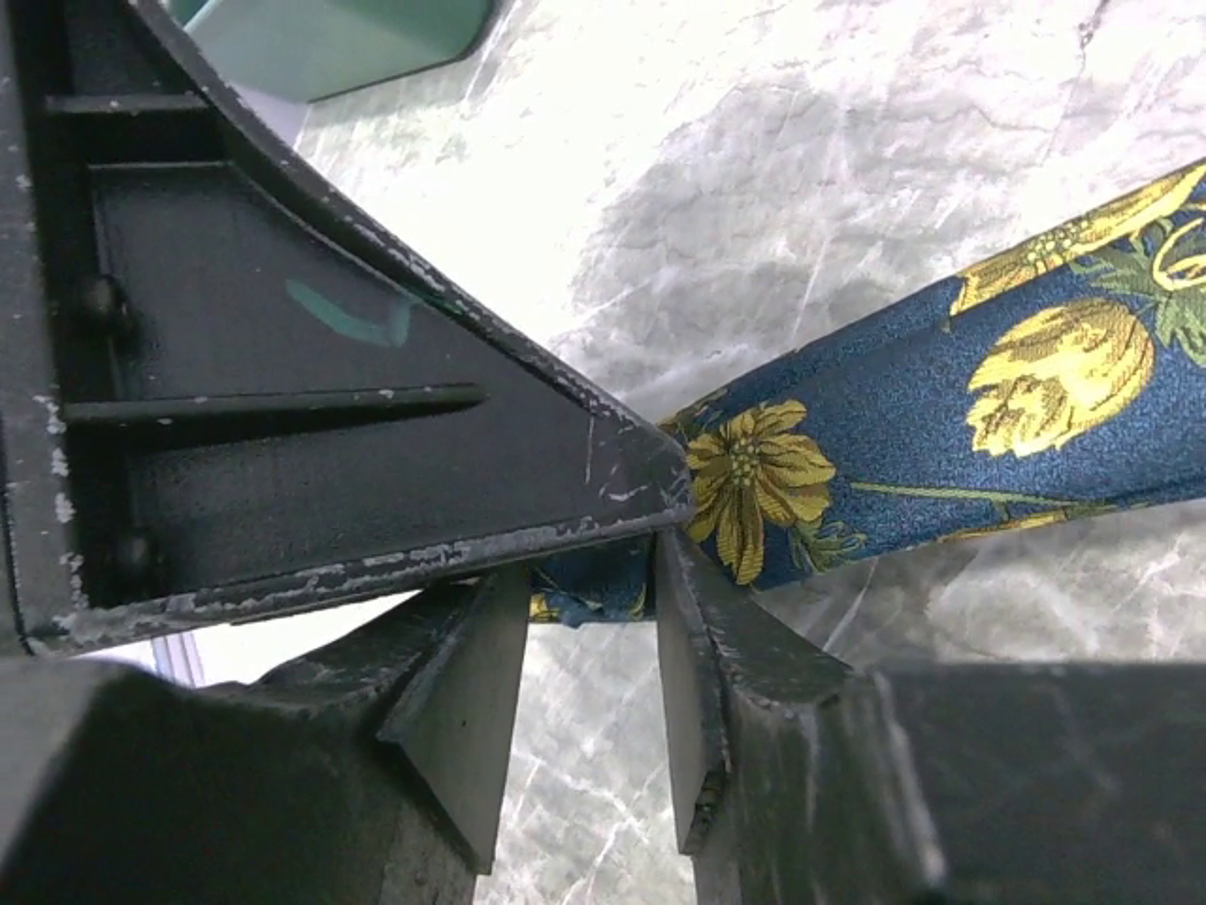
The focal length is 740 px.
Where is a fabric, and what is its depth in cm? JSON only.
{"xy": [1027, 394], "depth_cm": 11.1}
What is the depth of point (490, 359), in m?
0.11
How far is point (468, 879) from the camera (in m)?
0.10
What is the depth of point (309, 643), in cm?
34.3
